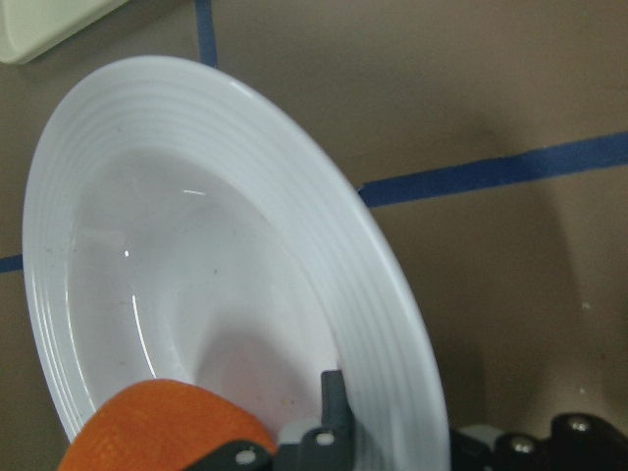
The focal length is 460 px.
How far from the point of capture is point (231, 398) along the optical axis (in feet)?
0.649

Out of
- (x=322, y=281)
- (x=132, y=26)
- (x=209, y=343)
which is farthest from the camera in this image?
(x=132, y=26)

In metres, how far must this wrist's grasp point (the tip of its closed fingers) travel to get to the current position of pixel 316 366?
0.017

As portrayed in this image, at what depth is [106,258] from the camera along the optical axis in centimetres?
21.4

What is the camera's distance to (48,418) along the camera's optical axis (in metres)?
0.285

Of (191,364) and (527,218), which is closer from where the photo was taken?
(527,218)

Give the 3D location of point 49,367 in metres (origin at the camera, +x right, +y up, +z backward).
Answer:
(-0.130, -0.064, -0.221)

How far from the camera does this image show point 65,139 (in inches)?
7.48

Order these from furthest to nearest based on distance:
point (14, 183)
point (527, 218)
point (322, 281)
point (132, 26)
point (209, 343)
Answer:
1. point (14, 183)
2. point (132, 26)
3. point (209, 343)
4. point (527, 218)
5. point (322, 281)

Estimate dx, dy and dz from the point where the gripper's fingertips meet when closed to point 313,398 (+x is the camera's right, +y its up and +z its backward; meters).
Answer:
(-0.013, -0.003, -0.011)

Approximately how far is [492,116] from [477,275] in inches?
2.12

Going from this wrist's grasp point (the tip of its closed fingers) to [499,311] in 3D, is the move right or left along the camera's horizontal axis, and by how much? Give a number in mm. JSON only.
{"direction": "right", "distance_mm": 49}

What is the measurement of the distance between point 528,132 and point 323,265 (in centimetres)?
8.3

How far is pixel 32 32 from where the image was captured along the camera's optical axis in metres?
0.281

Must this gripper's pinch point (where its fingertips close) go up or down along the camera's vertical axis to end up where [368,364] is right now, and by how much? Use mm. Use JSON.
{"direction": "up", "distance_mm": 25}

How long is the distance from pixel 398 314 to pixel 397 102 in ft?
0.296

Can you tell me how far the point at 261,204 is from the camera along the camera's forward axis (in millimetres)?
141

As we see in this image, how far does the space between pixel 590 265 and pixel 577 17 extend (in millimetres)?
77

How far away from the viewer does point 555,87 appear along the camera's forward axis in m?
0.145

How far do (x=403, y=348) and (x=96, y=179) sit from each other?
5.93 inches

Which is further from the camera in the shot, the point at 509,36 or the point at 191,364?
the point at 191,364

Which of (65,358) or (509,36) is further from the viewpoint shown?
(65,358)

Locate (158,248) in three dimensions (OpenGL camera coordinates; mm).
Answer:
(-72, -6, -208)

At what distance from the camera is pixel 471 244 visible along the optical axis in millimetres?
156

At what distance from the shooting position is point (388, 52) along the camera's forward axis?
0.561 ft

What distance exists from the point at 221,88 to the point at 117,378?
0.148m

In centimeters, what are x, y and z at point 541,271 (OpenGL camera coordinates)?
(7.3, -1.2, -14.7)
